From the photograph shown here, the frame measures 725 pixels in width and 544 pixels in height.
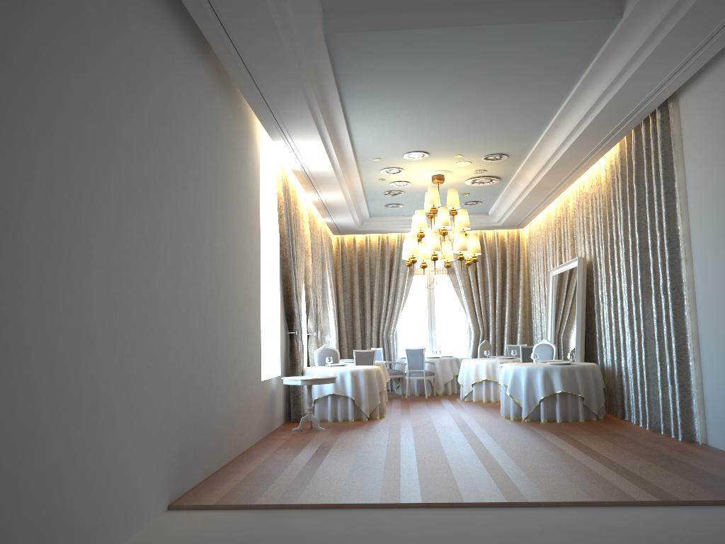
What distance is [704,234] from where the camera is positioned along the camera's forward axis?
23.3 ft

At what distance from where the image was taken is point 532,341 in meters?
16.2

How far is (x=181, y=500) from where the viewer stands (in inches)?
205

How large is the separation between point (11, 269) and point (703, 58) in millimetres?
6540

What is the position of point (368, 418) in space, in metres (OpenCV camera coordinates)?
(0.10, 2.38, 10.23)

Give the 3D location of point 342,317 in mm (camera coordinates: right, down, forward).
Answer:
(-522, 1182, 16246)

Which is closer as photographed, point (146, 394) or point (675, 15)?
point (146, 394)

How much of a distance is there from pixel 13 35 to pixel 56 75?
40 cm

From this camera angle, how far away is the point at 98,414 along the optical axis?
3.95 m

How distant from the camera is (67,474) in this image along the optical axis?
11.7ft

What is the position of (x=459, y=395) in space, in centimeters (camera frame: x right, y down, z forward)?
(218, 278, 1414)

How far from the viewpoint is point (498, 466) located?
20.6ft

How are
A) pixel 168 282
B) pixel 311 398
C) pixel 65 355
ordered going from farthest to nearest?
1. pixel 311 398
2. pixel 168 282
3. pixel 65 355

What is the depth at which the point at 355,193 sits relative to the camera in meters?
12.7

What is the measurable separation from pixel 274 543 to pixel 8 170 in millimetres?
2778

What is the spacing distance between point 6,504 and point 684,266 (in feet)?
23.9

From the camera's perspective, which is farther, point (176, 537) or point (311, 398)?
point (311, 398)

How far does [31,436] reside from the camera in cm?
323

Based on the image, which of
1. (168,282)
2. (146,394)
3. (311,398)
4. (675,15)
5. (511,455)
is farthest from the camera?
(311,398)

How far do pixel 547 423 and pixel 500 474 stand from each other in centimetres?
370

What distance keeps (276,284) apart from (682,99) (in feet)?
20.4

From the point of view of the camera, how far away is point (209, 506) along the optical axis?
5036 millimetres

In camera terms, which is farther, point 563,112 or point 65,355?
point 563,112
